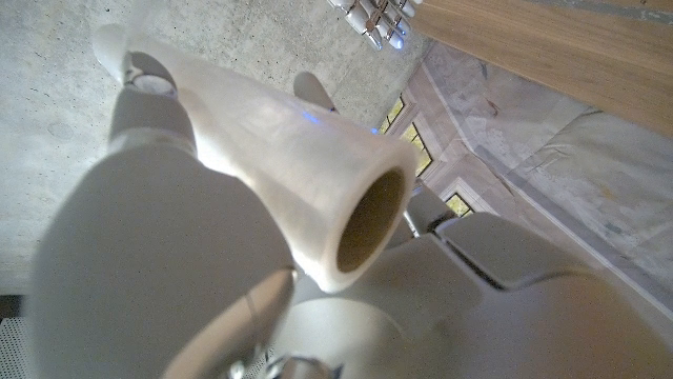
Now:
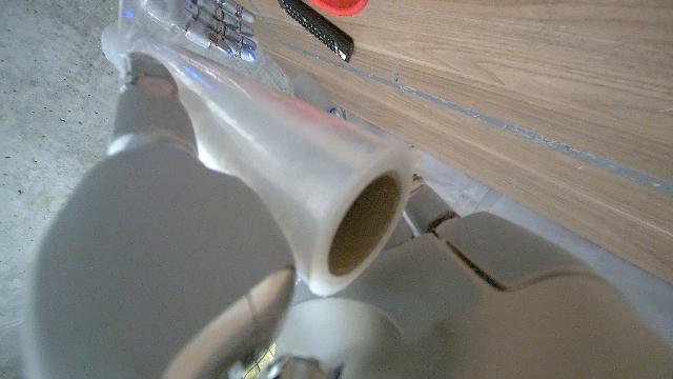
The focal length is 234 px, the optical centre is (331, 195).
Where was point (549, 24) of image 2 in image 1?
out of view
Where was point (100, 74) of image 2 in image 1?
[244, 38]
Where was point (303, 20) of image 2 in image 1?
out of view
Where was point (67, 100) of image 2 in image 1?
[221, 65]
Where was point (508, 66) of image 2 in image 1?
out of view
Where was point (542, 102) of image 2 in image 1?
out of view
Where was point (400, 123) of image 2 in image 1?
[594, 76]
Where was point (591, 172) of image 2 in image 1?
out of view
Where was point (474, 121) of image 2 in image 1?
out of view
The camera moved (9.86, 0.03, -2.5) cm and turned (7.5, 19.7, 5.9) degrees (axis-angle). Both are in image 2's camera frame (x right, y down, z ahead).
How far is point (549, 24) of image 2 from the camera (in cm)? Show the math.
Same point in image 1: out of view, so can't triangulate
Depth by eye ≈ 18.9 cm
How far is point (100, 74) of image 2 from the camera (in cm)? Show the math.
Same point in image 1: (244, 38)
Lens distortion: small, but non-square pixels can throw off triangulation
Depth by eye ≈ 61.6 cm
